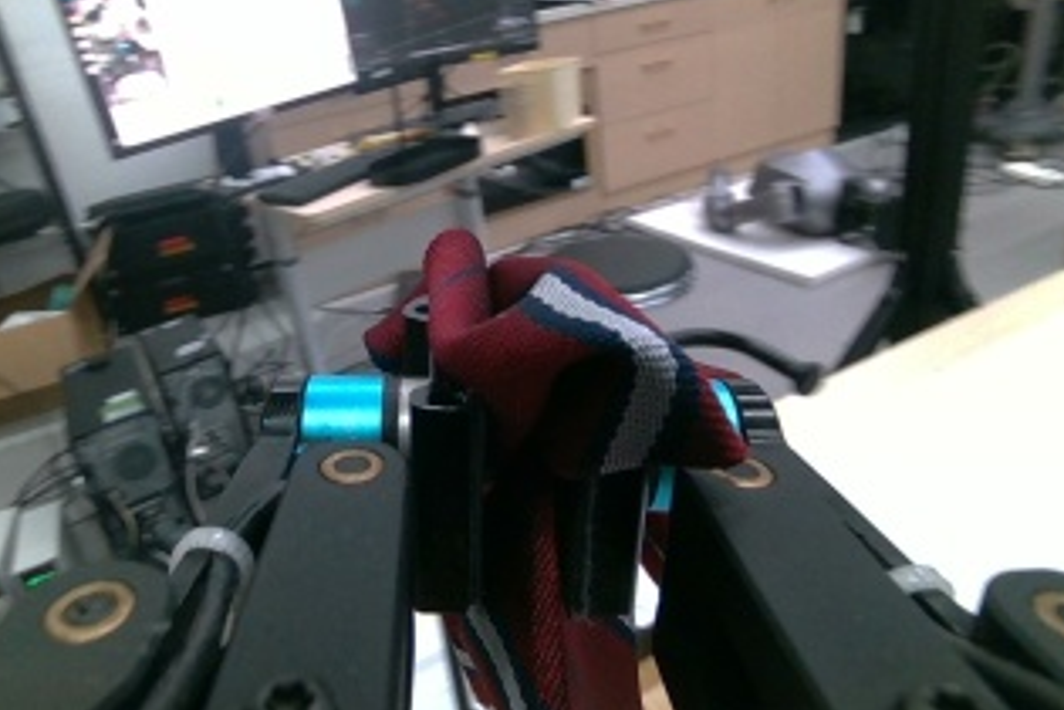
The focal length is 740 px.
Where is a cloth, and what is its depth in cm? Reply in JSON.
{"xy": [596, 393], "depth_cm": 7.4}
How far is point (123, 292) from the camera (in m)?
2.594
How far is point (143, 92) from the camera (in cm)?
145.2
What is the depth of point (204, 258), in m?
2.676
